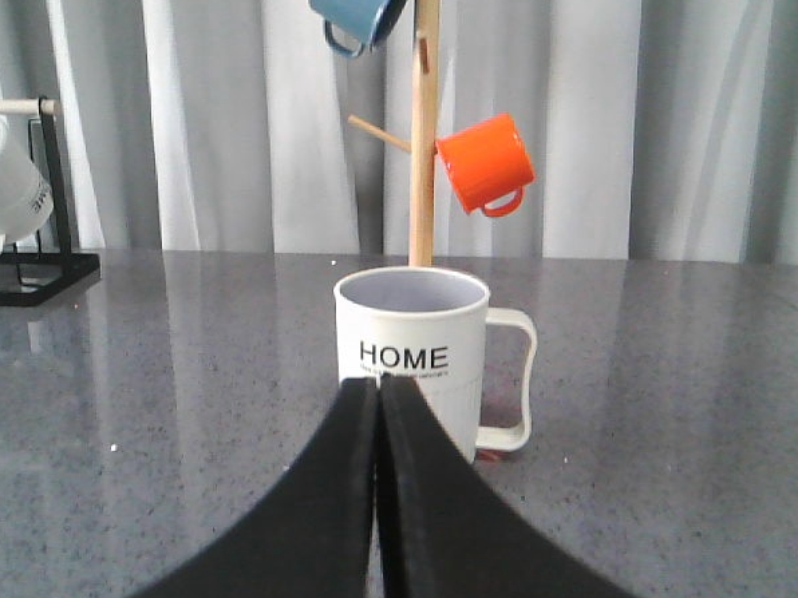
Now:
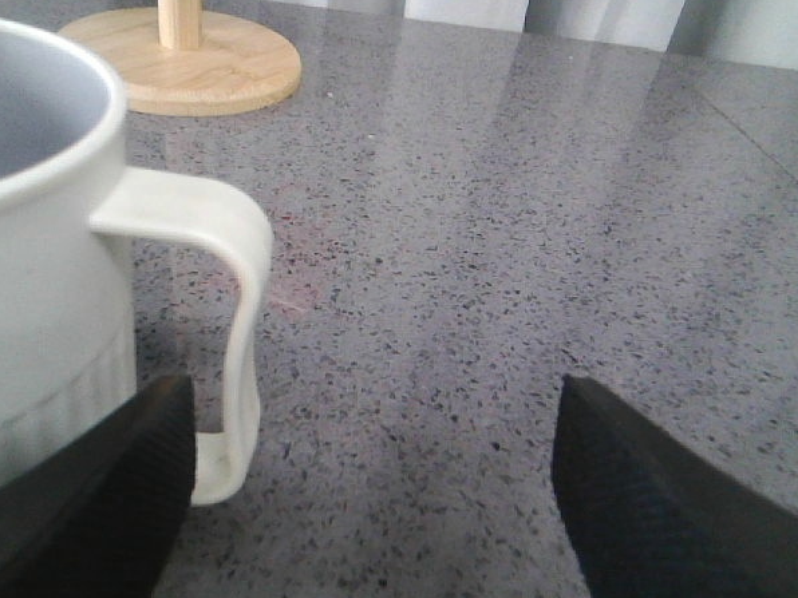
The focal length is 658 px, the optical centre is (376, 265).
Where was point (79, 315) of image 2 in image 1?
[479, 353]
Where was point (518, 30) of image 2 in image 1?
[625, 258]
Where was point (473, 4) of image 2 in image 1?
[589, 245]
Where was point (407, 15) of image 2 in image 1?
[545, 256]
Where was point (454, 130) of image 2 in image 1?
[590, 318]
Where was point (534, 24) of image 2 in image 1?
[636, 253]
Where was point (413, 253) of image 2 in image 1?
[578, 376]
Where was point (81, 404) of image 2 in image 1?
[475, 390]
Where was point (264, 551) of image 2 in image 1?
[536, 476]
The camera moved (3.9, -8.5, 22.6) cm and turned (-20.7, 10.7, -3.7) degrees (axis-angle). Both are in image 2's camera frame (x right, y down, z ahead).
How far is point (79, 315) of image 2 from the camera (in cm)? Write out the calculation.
Same point in image 1: (479, 353)
Lens distortion: small
Without the rotation = (479, 353) rotated by (20.7, -10.7, 3.7) degrees = (357, 114)
Parallax in x = 357 - 79 = 278 px
Pixels from centre = 357 - 376 = -19 px
Depth = (focal length * move right - pixels from centre * move ahead) / parallax = (658 * 3.9 - (-19) * 22.6) / 278 = (2566.2 - (-429.4)) / 278 = 2995.6 / 278 = 10.8 cm
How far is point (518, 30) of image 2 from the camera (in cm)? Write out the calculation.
Same point in image 1: (625, 258)
Lens distortion: small
Without the rotation = (625, 258) rotated by (20.7, -10.7, 3.7) degrees = (511, 28)
Parallax in x = 511 - 518 = -7 px, too small to triangulate
Estimated depth ~ 51.1 cm
